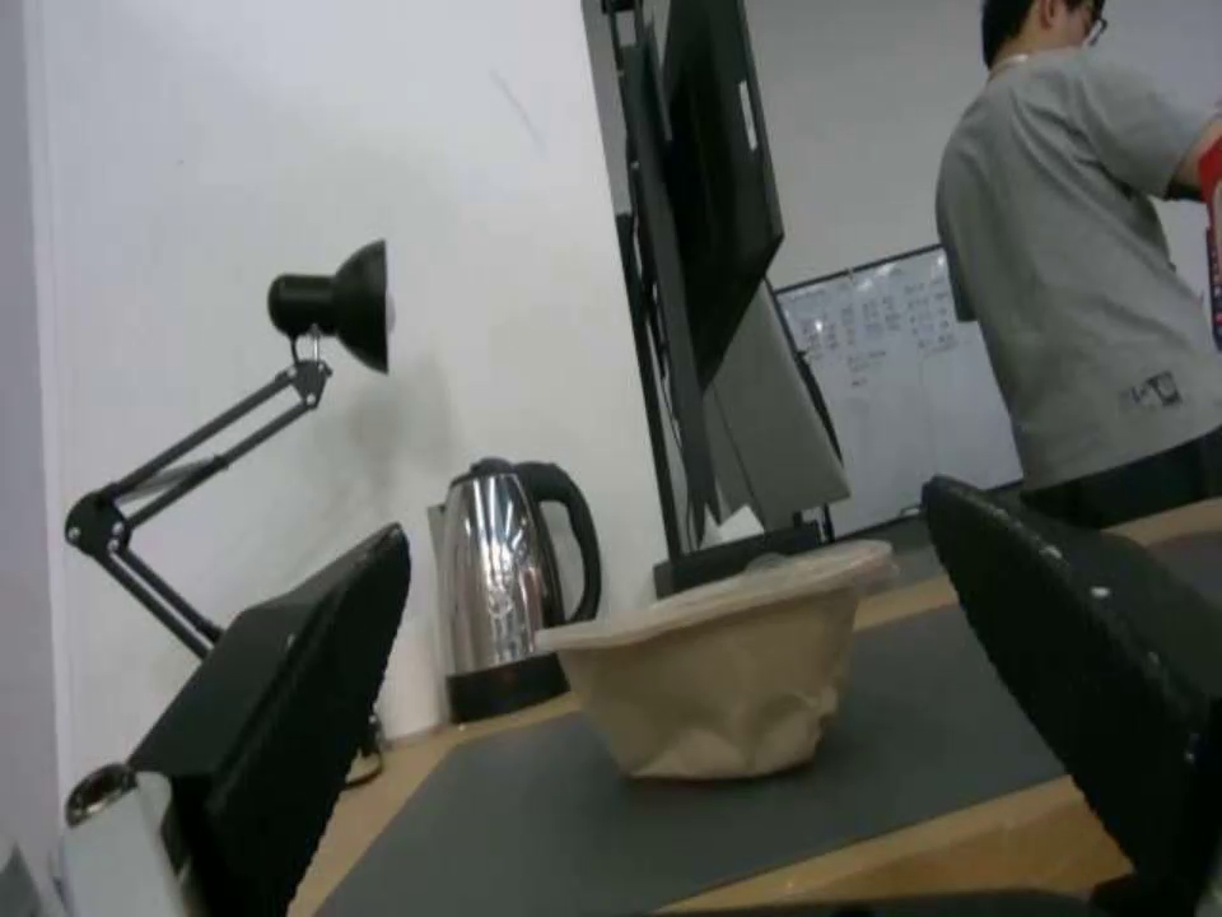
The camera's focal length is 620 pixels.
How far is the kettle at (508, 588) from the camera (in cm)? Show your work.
Real size ~ 20.1 cm
Edges: (440, 591), (601, 585)
Size in the image = sqrt((601 - 440)**2 + (591 - 585)**2) = 161 px
Depth = focal length * real size / size in the image = 620 * 20.1 / 161 = 77.4 cm
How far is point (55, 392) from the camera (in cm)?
89.7
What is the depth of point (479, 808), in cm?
36.1
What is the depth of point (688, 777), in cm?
30.9
